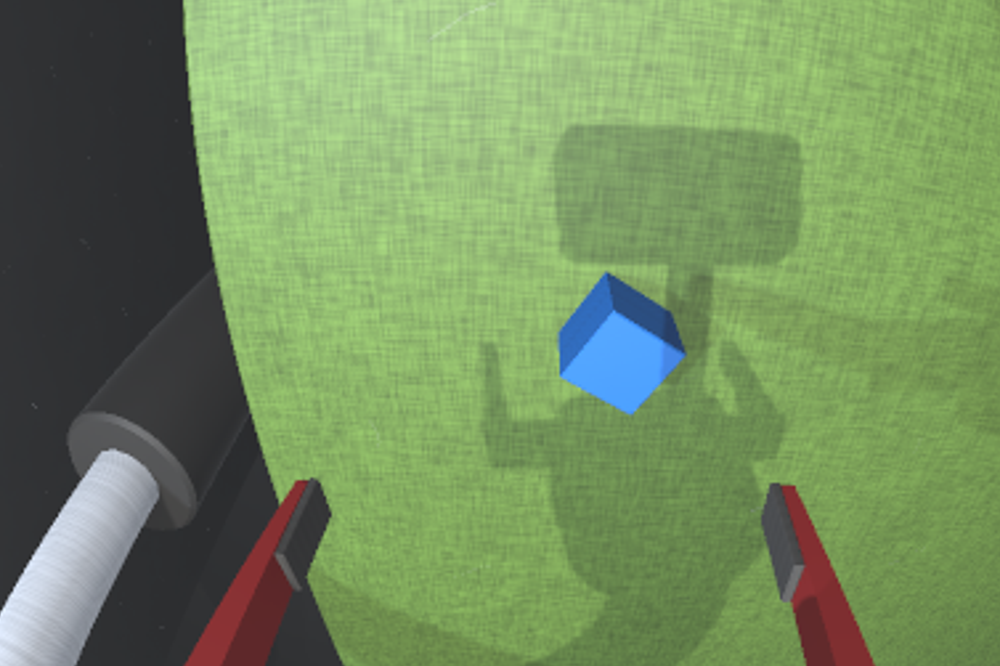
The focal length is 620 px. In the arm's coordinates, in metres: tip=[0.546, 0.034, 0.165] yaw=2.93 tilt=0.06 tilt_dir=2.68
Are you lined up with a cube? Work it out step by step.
Cube: pixel (619, 346)
Going straight down, the gripper lands at: (543, 216)
Offset right in the picture ~ 0.027 m
Offset up in the picture ~ -0.038 m
Picture right, in the arm's axes = (cos(yaw), sin(yaw)) = (cos(2.93), sin(2.93)) = (-0.978, 0.210)
Picture up, in the arm's axes = (-sin(yaw), cos(yaw)) = (-0.210, -0.978)
Move = offset right * picture right + offset up * picture up = 0.027 * (-0.978, 0.210) + (-0.038) * (-0.210, -0.978) = (-0.018, 0.043) m
Goal = tip + move = (0.546, 0.034) + (-0.018, 0.043) = (0.528, 0.077) m
Distance to move = sqrt((-0.018)**2 + 0.043**2) = 0.047 m
Lined up (within 0.02 m)? 0.047 >= 0.02, so no
